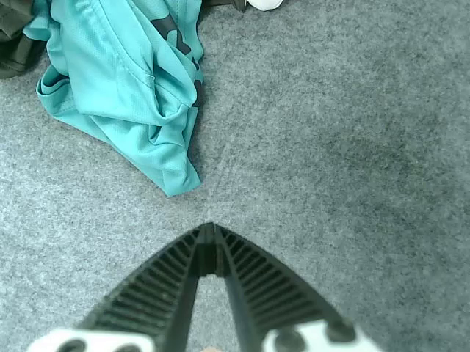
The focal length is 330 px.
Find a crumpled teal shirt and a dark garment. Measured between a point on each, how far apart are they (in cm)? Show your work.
Crumpled teal shirt: at (118, 81), depth ≈ 23.5 cm
Dark garment: at (13, 40), depth ≈ 25.4 cm
Offset in the image plane ≈ 9.5 cm
Depth offset = 25.4 - 23.5 = 1.9 cm
Distance = √(offset in the image plane² + depth offset²) = √(9.5² + 1.9²) = 9.7 cm
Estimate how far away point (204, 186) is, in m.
0.271
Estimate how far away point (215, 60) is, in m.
0.270
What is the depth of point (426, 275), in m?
0.266
